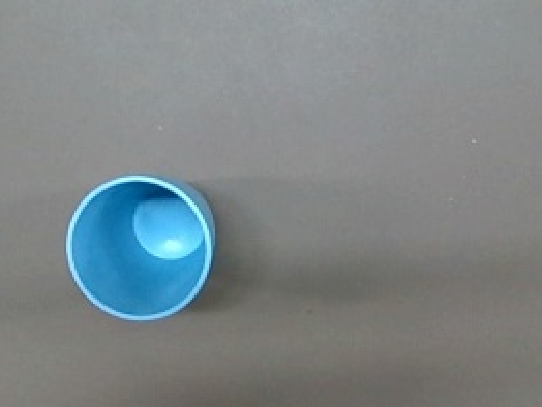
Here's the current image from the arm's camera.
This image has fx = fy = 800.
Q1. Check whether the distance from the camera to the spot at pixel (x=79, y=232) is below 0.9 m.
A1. Yes.

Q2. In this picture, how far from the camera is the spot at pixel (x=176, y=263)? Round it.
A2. About 0.53 m.

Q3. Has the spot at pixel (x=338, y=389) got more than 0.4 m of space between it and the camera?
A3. Yes.

